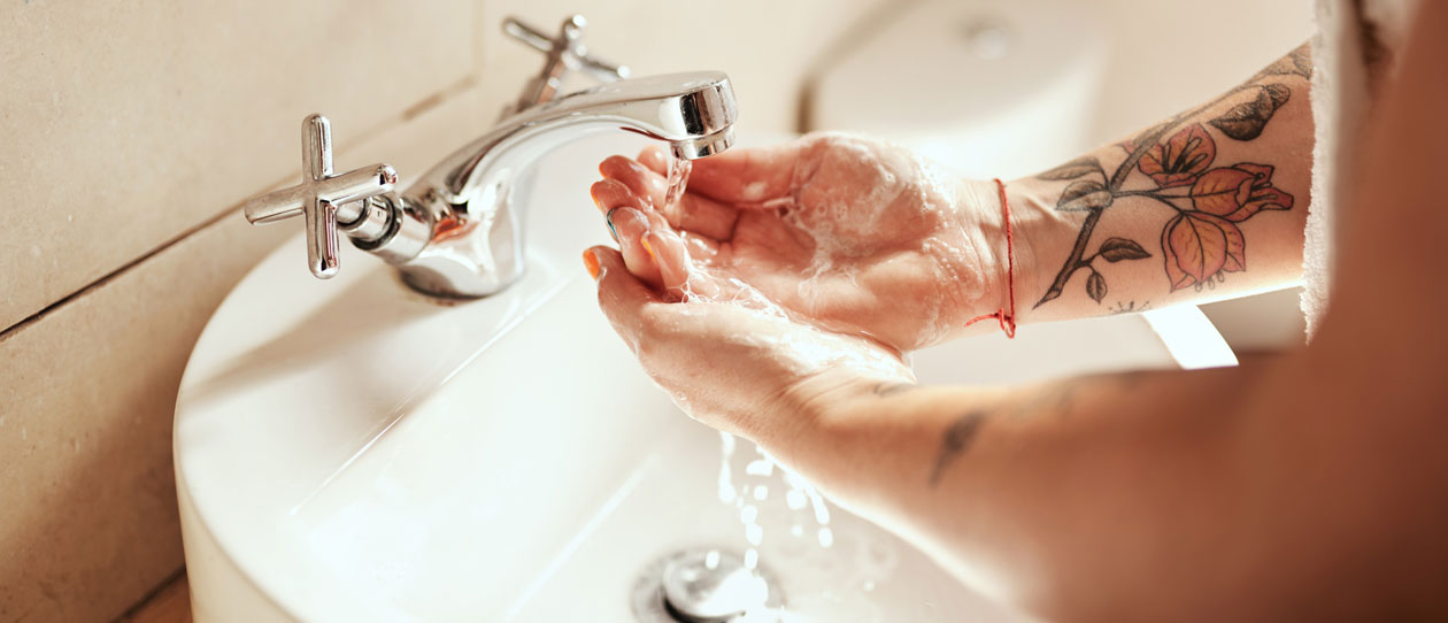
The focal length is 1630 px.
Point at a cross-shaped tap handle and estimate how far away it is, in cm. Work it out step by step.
Location: (322, 195)
Opposite edges: (307, 267), (330, 123)
Apparent size = sqrt((330 - 307)^2 + (267 - 123)^2) = 146 px
Actual size ≈ 5.3 cm
Distance = focal length * actual size / apparent size = 1630 * 5.3 / 146 = 59.2 cm
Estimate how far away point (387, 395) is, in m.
0.651
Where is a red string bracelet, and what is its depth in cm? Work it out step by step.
Location: (1009, 271)
Opposite edges: (1003, 183), (1006, 335)
Apparent size = sqrt((1006 - 1003)^2 + (335 - 183)^2) = 152 px
Actual size ≈ 6.8 cm
Distance = focal length * actual size / apparent size = 1630 * 6.8 / 152 = 72.9 cm
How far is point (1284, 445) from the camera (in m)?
0.442
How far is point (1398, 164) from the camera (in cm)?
42.1
